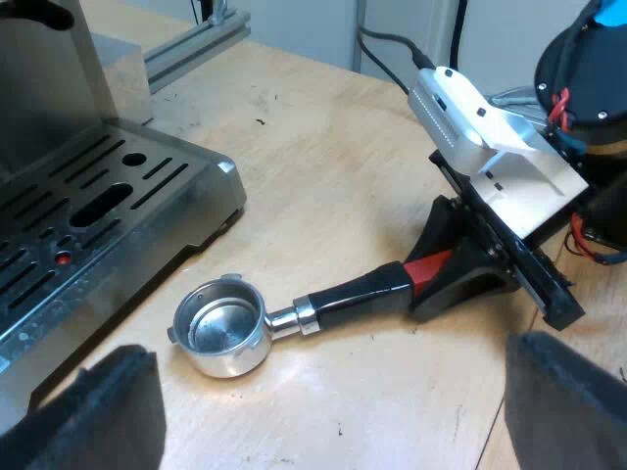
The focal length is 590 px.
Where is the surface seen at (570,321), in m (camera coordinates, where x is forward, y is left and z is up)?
(0.329, -0.137, -0.039)

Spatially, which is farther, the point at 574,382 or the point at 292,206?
the point at 292,206

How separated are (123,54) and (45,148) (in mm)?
139

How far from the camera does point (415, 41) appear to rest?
4.474 feet

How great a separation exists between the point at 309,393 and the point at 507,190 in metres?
0.180

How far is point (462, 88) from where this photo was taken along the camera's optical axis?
1.113 feet

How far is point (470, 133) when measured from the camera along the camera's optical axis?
317 mm

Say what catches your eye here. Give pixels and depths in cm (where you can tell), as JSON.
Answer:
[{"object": "aluminium rail", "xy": [196, 39], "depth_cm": 72.2}, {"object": "metal holder", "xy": [223, 327], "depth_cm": 40.4}, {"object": "black cable", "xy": [419, 58]}]

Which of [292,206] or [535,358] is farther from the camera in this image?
[292,206]

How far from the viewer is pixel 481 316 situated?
449 millimetres

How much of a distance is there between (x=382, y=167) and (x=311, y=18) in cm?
94.9

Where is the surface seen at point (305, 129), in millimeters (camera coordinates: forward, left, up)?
(630, 17, 127)

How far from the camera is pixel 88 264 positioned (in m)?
0.389

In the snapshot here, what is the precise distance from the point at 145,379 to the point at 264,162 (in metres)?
0.488

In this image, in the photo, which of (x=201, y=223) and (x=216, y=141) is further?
(x=216, y=141)

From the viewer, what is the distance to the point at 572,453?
9.5cm

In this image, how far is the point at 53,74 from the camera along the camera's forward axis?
0.459 metres

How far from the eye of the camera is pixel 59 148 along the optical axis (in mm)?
487
